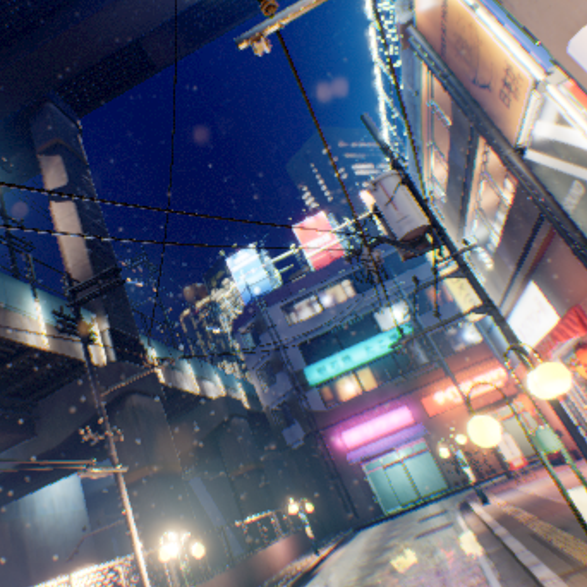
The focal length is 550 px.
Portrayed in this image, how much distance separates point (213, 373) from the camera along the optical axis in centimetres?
3757

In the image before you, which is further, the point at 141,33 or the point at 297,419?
the point at 297,419

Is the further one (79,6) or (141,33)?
(141,33)

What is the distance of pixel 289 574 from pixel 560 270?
14.4 m

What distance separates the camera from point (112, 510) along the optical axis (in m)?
56.1

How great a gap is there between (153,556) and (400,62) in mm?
19117

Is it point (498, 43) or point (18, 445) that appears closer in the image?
point (498, 43)

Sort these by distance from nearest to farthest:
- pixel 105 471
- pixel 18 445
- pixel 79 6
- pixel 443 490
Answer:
pixel 105 471, pixel 18 445, pixel 79 6, pixel 443 490

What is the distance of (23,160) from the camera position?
28308 mm

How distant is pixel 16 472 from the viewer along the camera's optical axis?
2260 centimetres

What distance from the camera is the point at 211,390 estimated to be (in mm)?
35591

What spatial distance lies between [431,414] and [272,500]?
36.7 ft

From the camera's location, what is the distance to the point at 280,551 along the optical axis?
2653cm

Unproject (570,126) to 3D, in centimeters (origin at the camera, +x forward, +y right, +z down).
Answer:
(1059, 480, -308)

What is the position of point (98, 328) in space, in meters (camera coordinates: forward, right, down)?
(23.08, -8.58, 1.49)

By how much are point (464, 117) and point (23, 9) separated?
68.5 ft

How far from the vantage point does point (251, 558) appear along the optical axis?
22.5m

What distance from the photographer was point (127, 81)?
3026cm

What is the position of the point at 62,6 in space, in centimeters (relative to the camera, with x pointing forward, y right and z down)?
(2388, -1132, -1412)

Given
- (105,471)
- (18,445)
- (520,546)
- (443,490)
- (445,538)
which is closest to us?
(520,546)

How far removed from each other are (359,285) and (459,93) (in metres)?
27.2

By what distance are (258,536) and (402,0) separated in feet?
94.1

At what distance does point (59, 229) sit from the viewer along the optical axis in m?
24.9
